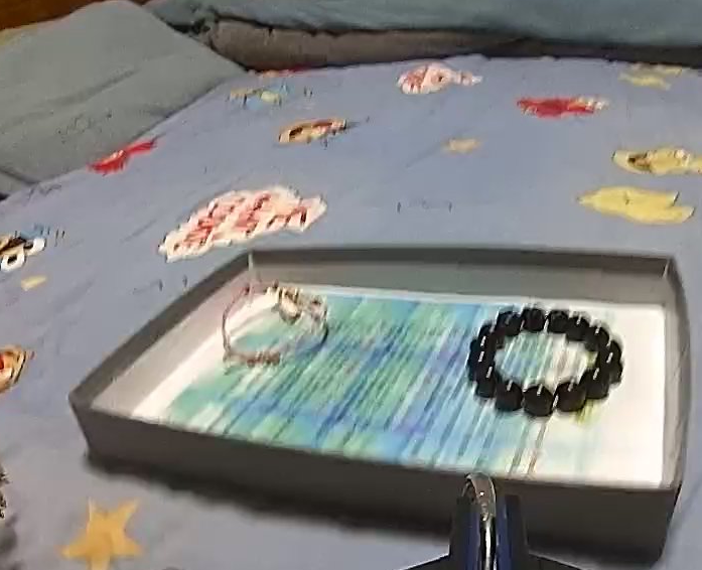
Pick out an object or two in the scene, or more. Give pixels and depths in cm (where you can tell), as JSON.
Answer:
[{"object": "black bead bracelet", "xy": [547, 360]}, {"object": "thin silver hoop", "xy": [481, 488]}, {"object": "grey tray", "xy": [379, 478], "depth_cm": 22.2}, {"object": "pillow", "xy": [56, 101], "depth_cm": 101.6}, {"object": "pink cord bracelet", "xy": [275, 322]}]

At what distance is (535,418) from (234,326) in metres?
0.221

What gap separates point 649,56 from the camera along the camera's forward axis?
1057mm

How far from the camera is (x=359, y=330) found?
15.00 inches

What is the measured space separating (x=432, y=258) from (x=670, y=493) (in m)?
0.240

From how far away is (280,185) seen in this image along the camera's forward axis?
0.674m

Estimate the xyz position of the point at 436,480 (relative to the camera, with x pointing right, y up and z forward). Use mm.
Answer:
(29, -69, 211)

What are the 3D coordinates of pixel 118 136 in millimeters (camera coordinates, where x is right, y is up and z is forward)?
(-402, 257, 986)

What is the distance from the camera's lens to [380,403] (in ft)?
1.019

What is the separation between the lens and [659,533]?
183mm

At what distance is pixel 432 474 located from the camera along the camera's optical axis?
210mm

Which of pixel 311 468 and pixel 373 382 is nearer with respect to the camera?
pixel 311 468

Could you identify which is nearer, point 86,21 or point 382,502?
point 382,502

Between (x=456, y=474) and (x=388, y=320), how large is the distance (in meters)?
0.184

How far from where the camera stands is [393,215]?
0.543m

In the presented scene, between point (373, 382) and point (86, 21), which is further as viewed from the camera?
point (86, 21)

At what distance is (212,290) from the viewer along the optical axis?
0.424 meters

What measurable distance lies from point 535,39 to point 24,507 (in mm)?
1188
